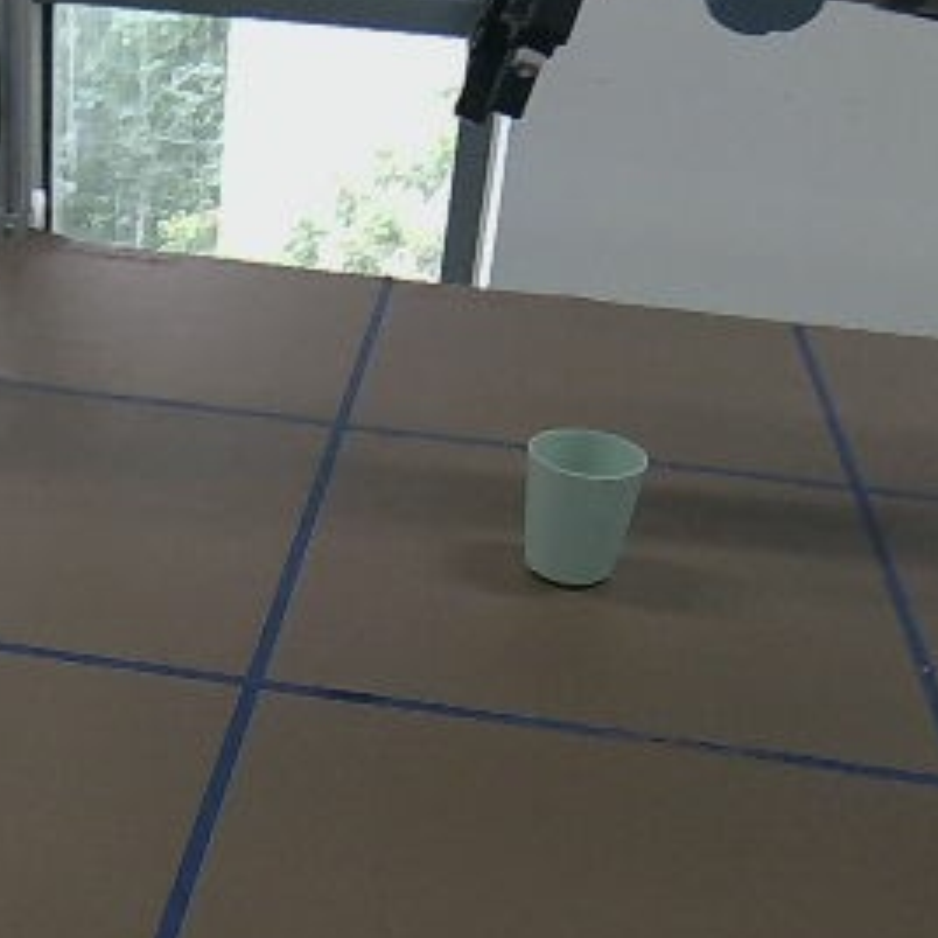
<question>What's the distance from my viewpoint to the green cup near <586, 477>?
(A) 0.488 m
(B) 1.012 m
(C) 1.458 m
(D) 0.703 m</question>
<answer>B</answer>
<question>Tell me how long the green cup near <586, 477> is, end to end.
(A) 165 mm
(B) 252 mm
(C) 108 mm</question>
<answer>C</answer>
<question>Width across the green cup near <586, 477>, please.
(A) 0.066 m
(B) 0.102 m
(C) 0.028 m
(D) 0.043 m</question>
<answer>A</answer>
